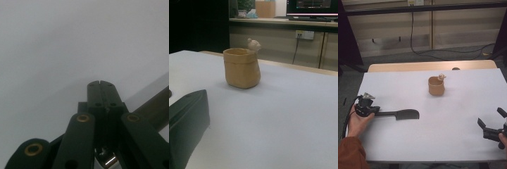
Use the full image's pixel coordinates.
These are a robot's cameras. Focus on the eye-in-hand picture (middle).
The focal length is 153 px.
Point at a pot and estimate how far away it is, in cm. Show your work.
Position in the image: (241, 67)
Edges: (224, 64), (258, 64)
Apparent size = 258 − 224 = 34 px
True size ≈ 7.6 cm
Depth = focal length × true size / apparent size = 153 × 7.6 / 34 = 34.2 cm
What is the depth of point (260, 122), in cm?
24.5
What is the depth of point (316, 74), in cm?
42.7
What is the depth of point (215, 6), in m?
1.218
